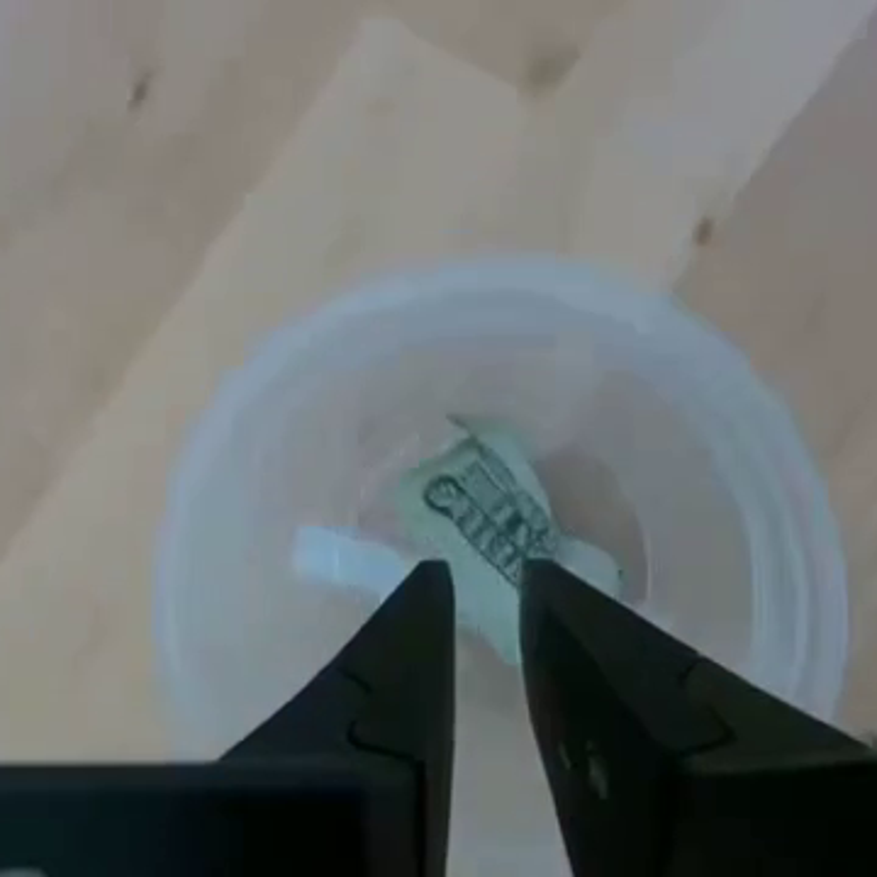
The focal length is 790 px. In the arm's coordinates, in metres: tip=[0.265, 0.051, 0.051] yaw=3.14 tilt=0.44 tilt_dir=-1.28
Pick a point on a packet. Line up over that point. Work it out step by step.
Packet: pixel (488, 507)
Where the gripper would land: (491, 557)
Offset right in the image ≈ -0.001 m
Offset up in the image ≈ 0.010 m
Image right, in the arm's axes = (cos(yaw), sin(yaw)) = (cos(3.14), sin(3.14)) = (-1.000, 0.002)
Image up, in the arm's axes = (-sin(yaw), cos(yaw)) = (-0.002, -1.000)
Move = offset right × image right + offset up × image up = -0.001 × (-1.000, 0.002) + 0.010 × (-0.002, -1.000) = (0.001, -0.010) m
Target = tip + move = (0.265, 0.051) + (0.001, -0.010) = (0.266, 0.041) m
Distance to move = √(0.001² + (-0.010)²) = 0.010 m
Lined up to begin with (within 0.02 m)? 0.010 < 0.02, so yes
